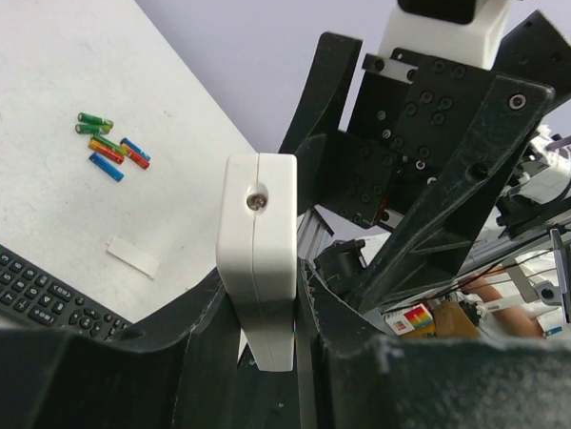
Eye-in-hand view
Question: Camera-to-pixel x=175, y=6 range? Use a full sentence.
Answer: Relative to the camera, pixel x=175, y=6 sits at a depth of 746 millimetres.

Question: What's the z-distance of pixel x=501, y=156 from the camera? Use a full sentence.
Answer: In camera coordinates, pixel x=501, y=156 has a depth of 154 millimetres.

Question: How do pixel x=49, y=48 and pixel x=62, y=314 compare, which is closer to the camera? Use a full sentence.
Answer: Between pixel x=49, y=48 and pixel x=62, y=314, the one closer to the camera is pixel x=62, y=314.

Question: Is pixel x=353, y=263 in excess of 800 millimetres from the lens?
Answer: No.

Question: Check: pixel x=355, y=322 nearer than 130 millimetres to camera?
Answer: Yes.

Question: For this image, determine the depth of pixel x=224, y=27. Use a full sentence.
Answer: The z-distance from the camera to pixel x=224, y=27 is 743 millimetres.

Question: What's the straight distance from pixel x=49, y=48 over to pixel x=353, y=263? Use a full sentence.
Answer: The distance separating pixel x=49, y=48 and pixel x=353, y=263 is roughly 493 millimetres.

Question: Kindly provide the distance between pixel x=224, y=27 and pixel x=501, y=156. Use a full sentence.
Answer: The actual distance between pixel x=224, y=27 and pixel x=501, y=156 is close to 715 millimetres.

